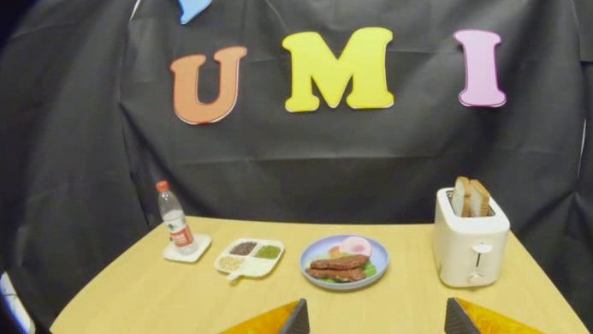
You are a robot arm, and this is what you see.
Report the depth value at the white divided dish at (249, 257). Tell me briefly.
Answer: I'd estimate 61.9 centimeters.
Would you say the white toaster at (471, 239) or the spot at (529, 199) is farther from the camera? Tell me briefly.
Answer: It's the spot at (529, 199).
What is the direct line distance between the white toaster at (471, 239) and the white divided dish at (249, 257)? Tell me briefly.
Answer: 48.5 centimeters or so.
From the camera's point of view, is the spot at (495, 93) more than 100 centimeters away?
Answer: no
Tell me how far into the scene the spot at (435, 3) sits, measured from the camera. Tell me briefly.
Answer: About 68.0 centimeters from the camera.
